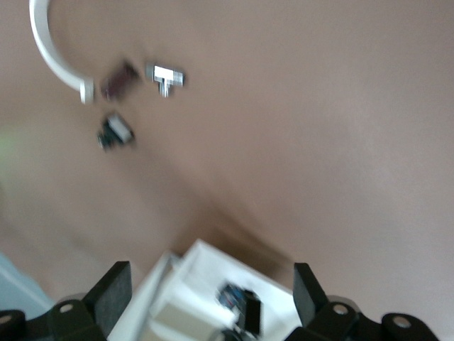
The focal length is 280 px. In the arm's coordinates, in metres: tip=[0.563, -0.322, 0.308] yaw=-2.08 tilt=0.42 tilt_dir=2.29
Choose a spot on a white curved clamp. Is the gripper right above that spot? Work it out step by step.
White curved clamp: at (79, 82)
Spot straight below the gripper: (250, 122)
Offset right in the picture ~ -0.271 m
Offset up in the picture ~ 0.065 m
Picture right, in the arm's axes = (cos(yaw), sin(yaw)) = (cos(-2.08), sin(-2.08)) = (-0.487, -0.873)
Picture up, in the arm's axes = (-sin(yaw), cos(yaw)) = (0.873, -0.487)
Move = offset right * picture right + offset up * picture up = -0.271 * (-0.487, -0.873) + 0.065 * (0.873, -0.487) = (0.189, 0.205) m
Target = tip + move = (0.563, -0.322) + (0.189, 0.205) = (0.752, -0.117) m
Length of the move = sqrt(0.189**2 + 0.205**2) = 0.279 m
Lined up (within 0.02 m)? 0.279 >= 0.02, so no
